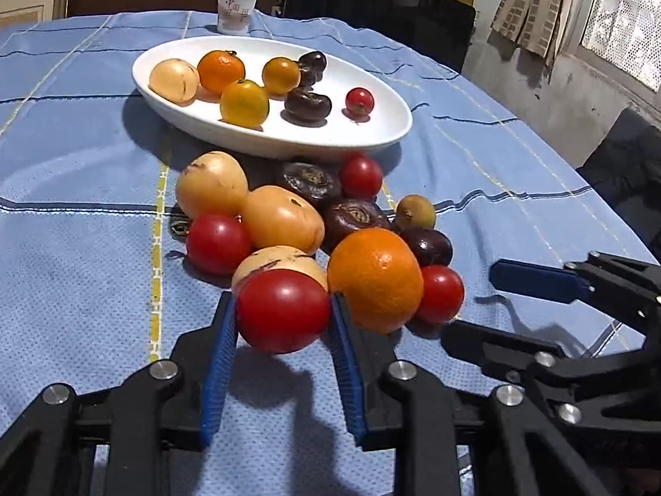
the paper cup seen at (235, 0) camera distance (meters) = 0.512
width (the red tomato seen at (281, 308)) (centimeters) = 3.1
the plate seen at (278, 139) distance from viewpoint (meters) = 0.213
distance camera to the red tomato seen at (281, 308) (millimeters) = 107
